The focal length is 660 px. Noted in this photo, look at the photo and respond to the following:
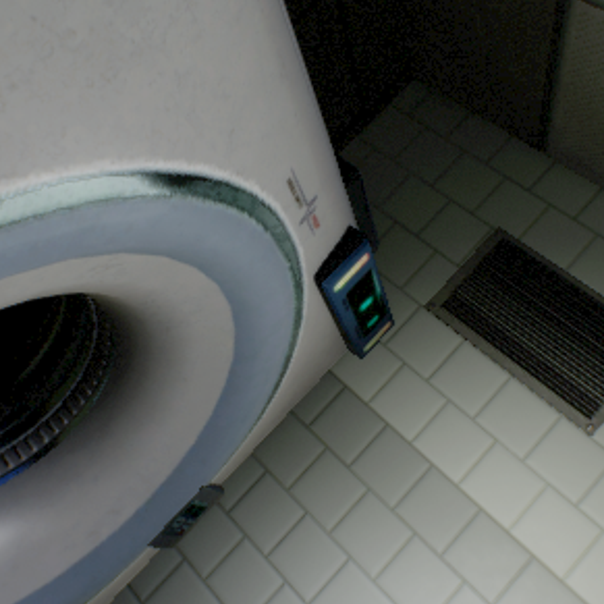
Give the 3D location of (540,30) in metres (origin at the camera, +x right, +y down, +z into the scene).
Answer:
(0.91, -1.03, 2.51)

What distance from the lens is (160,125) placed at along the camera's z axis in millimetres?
1153

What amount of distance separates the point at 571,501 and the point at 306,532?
3.47 ft

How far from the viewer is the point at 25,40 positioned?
2.99 ft

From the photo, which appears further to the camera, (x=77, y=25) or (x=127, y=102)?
(x=127, y=102)

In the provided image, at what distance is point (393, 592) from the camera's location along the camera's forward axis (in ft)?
8.48

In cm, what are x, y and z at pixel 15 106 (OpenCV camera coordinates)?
(-41, -28, 95)

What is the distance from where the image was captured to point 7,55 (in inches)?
35.6

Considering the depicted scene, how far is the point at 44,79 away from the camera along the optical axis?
960 millimetres

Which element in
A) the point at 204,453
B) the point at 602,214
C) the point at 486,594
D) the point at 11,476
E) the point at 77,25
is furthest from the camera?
the point at 602,214

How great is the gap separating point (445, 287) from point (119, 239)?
6.66 ft

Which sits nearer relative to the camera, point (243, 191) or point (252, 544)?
point (243, 191)

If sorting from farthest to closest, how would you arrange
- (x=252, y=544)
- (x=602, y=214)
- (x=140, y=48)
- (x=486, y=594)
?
1. (x=602, y=214)
2. (x=252, y=544)
3. (x=486, y=594)
4. (x=140, y=48)

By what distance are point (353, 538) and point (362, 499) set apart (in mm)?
157

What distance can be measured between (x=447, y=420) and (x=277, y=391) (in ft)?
3.02

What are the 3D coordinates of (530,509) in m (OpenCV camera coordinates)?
(0.89, 0.81, 2.58)

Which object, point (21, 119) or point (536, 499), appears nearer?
point (21, 119)

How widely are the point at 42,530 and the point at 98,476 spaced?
209 millimetres

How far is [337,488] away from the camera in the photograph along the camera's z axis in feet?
9.14

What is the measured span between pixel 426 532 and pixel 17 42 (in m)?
2.32

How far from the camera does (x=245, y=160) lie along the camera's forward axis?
1383mm

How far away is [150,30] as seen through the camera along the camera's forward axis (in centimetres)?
104

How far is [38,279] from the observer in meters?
1.25
